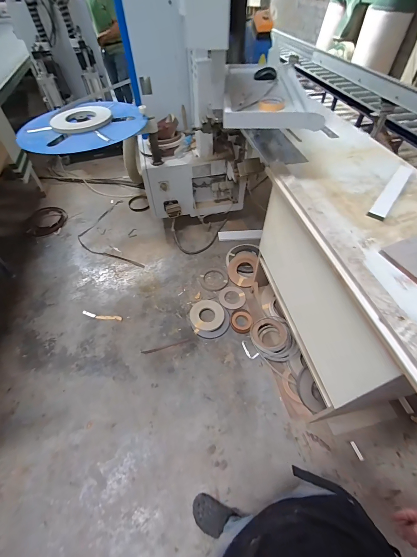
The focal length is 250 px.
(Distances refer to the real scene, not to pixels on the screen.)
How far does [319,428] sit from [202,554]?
2.495 ft

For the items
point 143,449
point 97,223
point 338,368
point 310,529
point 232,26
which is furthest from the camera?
point 97,223

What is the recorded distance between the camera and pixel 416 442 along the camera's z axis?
1284 millimetres

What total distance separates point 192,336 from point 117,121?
1460 mm

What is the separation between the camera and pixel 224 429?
4.365ft

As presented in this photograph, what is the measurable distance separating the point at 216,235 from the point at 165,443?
1611 mm

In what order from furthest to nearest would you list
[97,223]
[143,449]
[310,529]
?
1. [97,223]
2. [143,449]
3. [310,529]

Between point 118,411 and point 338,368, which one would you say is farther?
point 118,411

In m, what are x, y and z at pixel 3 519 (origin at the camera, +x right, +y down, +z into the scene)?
(-0.930, 1.090, 1.132)

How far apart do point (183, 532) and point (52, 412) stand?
0.885 m

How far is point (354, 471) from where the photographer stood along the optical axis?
1.244 m

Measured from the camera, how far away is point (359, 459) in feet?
4.150

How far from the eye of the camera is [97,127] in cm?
148.6

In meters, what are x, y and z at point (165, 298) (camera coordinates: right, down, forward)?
(-0.323, 0.152, 1.872)

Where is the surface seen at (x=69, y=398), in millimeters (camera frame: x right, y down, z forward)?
(-807, 692, 1445)

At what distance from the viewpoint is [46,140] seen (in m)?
1.394

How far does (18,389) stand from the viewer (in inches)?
58.69

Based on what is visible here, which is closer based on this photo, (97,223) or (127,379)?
(127,379)

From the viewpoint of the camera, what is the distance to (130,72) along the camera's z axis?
71.92 inches

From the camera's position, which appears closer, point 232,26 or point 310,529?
point 310,529

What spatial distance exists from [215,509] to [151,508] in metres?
0.308

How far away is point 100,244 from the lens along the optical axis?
7.440ft

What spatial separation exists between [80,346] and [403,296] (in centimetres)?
173.7
